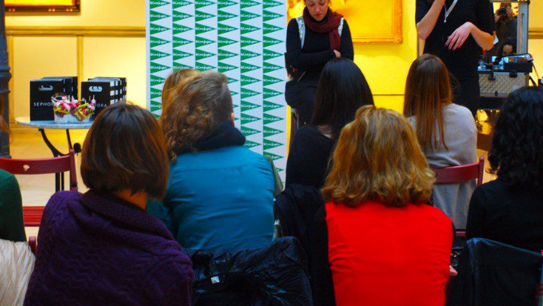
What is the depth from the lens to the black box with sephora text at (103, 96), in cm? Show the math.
Edge pixels: (80, 96), (126, 96)
Actual size across the view ~ 29.6 cm
Size in the image = 126 - 80 = 46 px
Focal length ~ 760 px
Distance = focal length * actual size / size in the image = 760 * 29.6 / 46 = 489.0 cm
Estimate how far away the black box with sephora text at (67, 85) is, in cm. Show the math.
Edge pixels: (42, 78), (78, 78)
Actual size across the view ~ 23.9 cm
Size in the image = 78 - 42 = 36 px
Distance = focal length * actual size / size in the image = 760 * 23.9 / 36 = 504.6 cm
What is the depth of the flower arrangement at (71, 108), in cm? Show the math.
Edge pixels: (52, 109), (95, 109)
Actual size across the view ~ 26.5 cm
Size in the image = 95 - 52 = 43 px
Distance = focal length * actual size / size in the image = 760 * 26.5 / 43 = 468.4 cm
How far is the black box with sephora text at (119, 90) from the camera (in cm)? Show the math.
Edge pixels: (92, 78), (126, 78)
Actual size across the view ~ 24.0 cm
Size in the image = 126 - 92 = 34 px
Distance = focal length * actual size / size in the image = 760 * 24.0 / 34 = 536.5 cm
